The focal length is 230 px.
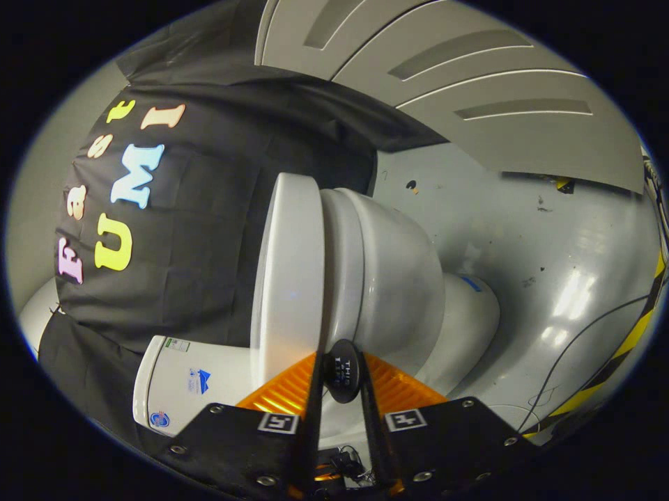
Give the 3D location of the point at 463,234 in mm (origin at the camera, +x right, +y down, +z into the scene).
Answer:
(307, -46, 487)

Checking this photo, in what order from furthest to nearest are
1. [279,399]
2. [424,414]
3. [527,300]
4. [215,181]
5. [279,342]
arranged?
[215,181], [527,300], [279,342], [279,399], [424,414]

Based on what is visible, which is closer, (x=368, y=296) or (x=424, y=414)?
(x=424, y=414)

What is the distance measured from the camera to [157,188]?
799 millimetres

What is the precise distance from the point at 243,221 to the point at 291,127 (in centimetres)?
54.9

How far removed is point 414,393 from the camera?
8.2cm

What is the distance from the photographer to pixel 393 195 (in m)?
0.768

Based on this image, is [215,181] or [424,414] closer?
[424,414]

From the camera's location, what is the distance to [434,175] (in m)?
0.603

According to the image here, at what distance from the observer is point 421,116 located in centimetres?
27.5

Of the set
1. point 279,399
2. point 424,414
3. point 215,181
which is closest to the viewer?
point 424,414

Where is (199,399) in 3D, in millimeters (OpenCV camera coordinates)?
(-246, 301, 266)

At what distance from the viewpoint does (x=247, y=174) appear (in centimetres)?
90.0

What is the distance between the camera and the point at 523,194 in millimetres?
347

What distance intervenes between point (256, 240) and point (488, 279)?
0.872 m

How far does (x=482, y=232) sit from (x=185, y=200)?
1.104 metres

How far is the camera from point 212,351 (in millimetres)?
400

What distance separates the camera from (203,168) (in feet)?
2.769

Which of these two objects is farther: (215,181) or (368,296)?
(215,181)

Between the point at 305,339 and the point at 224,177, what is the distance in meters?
0.984

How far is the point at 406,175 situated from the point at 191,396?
35.80 inches

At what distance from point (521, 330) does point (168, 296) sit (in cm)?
130.3

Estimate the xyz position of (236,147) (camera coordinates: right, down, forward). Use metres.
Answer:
(-0.442, -0.534, 0.866)
